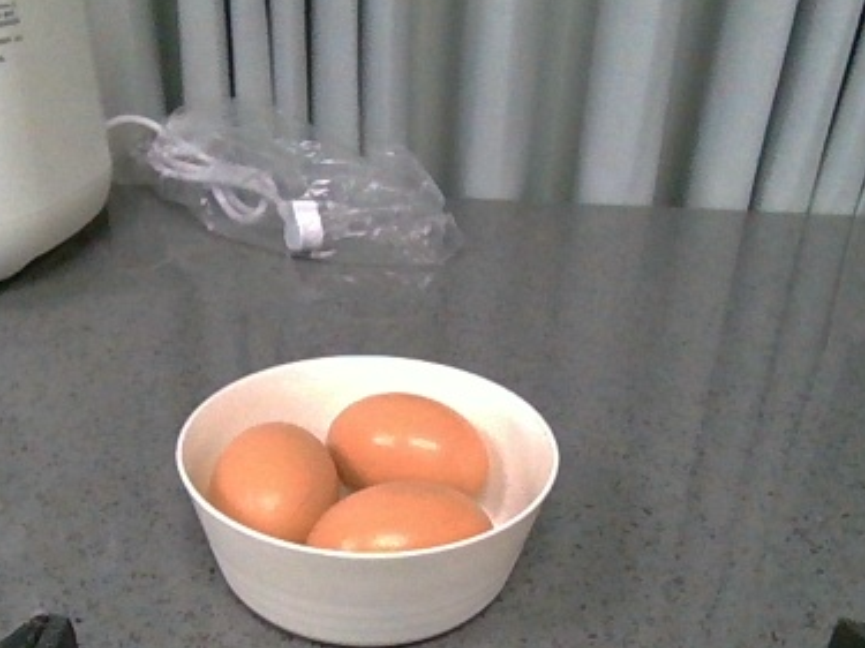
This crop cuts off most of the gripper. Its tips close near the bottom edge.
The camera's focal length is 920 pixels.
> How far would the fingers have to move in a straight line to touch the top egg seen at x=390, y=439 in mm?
approximately 209 millimetres
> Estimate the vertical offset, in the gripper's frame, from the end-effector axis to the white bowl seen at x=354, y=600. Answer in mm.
95 millimetres down
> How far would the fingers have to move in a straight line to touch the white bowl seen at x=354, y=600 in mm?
approximately 154 millimetres
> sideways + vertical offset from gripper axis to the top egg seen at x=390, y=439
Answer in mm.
2 millimetres right, 84 millimetres down
